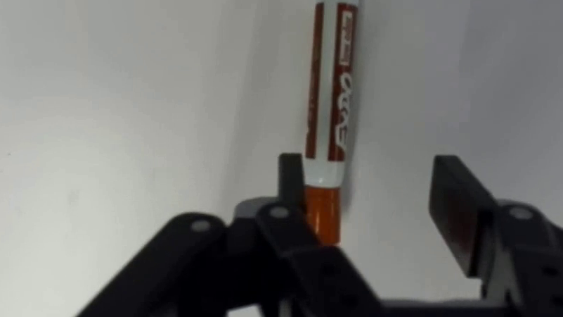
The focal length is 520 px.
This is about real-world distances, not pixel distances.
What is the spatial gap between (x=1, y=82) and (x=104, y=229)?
0.260 feet

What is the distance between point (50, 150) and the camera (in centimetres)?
23.0

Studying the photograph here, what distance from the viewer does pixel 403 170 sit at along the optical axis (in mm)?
240

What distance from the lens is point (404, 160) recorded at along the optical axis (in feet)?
0.786

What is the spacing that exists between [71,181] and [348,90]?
0.429 feet

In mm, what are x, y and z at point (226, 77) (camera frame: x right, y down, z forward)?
(-25, -36, 229)

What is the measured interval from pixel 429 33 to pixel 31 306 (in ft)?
0.726

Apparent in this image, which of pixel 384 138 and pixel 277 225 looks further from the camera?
pixel 384 138

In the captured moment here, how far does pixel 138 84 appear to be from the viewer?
0.227 meters

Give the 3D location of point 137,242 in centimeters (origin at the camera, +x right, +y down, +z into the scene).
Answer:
(-6.6, 3.9, 23.9)

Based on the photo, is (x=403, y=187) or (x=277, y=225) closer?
(x=277, y=225)

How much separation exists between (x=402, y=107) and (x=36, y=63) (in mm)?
164

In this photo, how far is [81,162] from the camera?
9.11 inches

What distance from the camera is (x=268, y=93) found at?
23.1 cm

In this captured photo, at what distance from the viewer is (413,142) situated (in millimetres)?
238

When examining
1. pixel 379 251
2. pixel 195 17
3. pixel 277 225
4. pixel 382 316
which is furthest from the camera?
pixel 379 251

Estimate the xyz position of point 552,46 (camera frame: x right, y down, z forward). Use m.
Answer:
(0.123, -0.051, 0.235)

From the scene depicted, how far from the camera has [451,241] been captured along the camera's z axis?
0.157 m

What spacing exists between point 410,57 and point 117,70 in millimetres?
131

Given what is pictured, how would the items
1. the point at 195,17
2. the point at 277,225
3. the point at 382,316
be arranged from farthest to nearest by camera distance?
the point at 195,17 → the point at 277,225 → the point at 382,316

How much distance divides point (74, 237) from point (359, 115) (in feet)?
0.465

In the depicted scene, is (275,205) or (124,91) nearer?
(275,205)

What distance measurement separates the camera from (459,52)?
0.764 ft
